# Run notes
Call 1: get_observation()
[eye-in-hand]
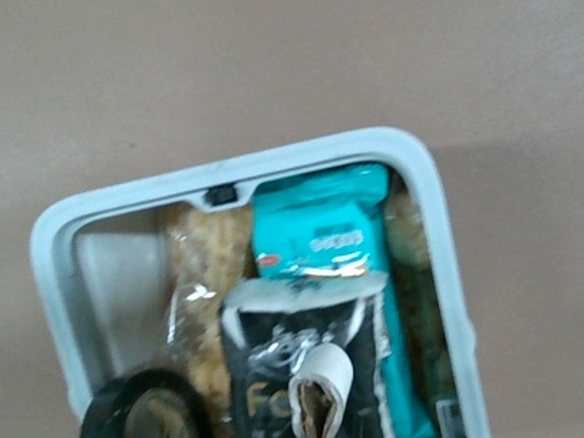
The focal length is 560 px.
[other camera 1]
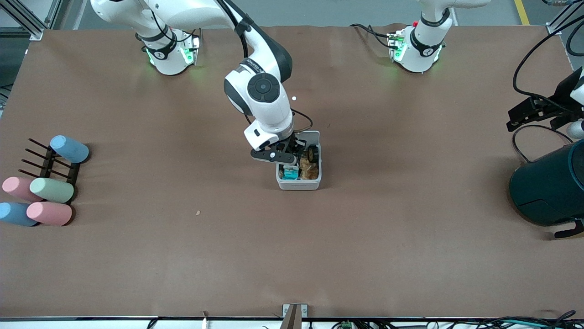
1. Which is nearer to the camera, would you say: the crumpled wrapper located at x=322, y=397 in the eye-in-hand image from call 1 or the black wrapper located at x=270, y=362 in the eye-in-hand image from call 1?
the crumpled wrapper
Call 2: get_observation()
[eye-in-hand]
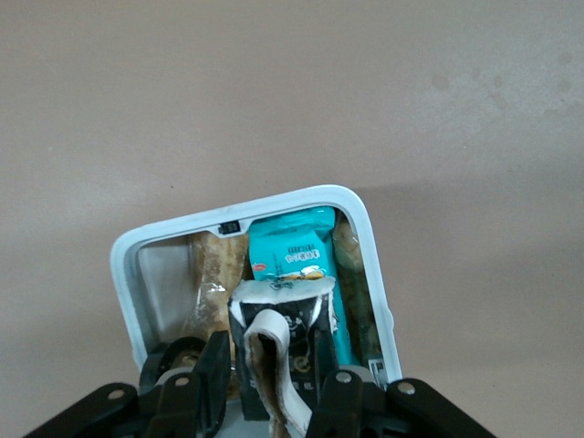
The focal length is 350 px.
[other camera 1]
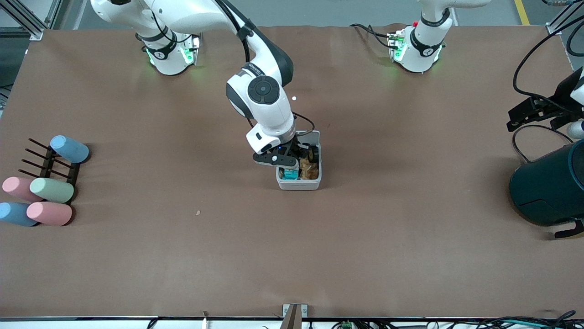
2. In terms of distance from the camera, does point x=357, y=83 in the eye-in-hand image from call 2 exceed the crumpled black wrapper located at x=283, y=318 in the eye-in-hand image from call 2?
yes
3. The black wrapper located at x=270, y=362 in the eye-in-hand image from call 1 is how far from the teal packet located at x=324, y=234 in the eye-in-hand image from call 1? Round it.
0.05 m
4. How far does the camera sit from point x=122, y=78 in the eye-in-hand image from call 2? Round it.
0.32 m
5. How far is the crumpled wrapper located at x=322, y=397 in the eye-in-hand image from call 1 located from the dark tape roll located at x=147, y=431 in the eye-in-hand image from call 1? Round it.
0.08 m
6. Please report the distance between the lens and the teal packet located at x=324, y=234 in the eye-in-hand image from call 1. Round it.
0.20 m
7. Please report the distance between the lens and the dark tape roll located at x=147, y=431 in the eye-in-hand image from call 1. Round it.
0.20 m
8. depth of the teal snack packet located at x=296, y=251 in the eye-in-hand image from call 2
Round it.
0.20 m
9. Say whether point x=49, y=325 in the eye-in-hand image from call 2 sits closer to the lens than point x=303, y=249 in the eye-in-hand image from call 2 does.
no
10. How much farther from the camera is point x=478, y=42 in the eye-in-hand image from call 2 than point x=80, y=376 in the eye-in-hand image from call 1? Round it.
0.06 m
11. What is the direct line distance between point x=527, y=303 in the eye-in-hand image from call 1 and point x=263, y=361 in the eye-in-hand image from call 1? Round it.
0.17 m
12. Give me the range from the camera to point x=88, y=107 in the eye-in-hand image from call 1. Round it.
0.33 m
